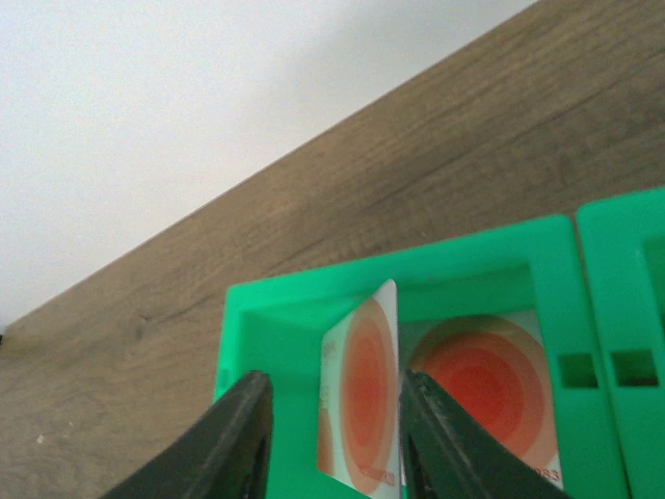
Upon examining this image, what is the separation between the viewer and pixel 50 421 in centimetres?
40.0

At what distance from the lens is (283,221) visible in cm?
27.5

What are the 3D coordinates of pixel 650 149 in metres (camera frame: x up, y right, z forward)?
(0.039, 0.123, 0.154)

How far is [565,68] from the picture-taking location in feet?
0.61

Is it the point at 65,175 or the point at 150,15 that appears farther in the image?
the point at 65,175

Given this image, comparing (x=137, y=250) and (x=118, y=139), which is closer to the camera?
(x=118, y=139)

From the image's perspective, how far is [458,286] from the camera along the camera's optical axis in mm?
114

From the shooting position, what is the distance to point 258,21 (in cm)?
20.5

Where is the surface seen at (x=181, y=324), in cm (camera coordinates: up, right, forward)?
(-5.8, -11.5, 31.2)

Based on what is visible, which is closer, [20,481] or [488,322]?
[488,322]

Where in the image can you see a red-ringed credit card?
[364,395]

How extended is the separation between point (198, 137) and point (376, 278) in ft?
0.67

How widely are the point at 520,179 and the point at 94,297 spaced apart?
0.42 metres

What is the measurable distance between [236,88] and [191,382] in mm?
198

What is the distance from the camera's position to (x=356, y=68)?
23.7 centimetres

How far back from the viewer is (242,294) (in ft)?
0.51

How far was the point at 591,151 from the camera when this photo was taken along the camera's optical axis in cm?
16.7

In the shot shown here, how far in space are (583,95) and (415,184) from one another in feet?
0.28
